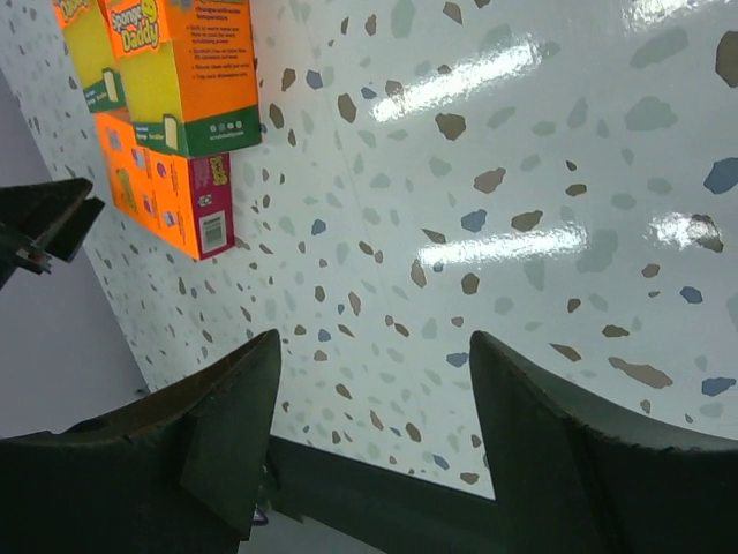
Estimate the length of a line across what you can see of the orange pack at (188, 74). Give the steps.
Real size ≈ 9.5 cm
Endpoints: (122, 81), (254, 68)
Size in the image = √((254 - 122)² + (81 - 68)²) = 133 px
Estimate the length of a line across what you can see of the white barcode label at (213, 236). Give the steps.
Real size ≈ 3.2 cm
Endpoints: (212, 215), (214, 250)
Size in the image = √((214 - 212)² + (250 - 215)²) = 35 px
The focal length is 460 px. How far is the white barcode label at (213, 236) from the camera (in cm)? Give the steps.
Distance = focal length × real size / size in the image = 460 × 3.2 / 35 = 42.1 cm
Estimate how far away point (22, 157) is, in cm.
68.6
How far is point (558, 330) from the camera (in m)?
0.264
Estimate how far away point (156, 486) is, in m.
0.066
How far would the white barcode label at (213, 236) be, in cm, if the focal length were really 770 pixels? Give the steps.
Distance = focal length × real size / size in the image = 770 × 3.2 / 35 = 70.4 cm
